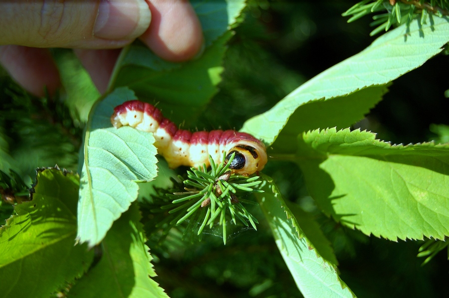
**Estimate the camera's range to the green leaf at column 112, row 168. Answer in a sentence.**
The green leaf at column 112, row 168 is at a depth of 5.4 in.

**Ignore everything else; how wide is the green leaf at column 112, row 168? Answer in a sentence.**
The physical width of the green leaf at column 112, row 168 comes out to 0.8 in.

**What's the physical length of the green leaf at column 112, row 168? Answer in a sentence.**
Judging from the image, the green leaf at column 112, row 168 is about 1.8 in long.

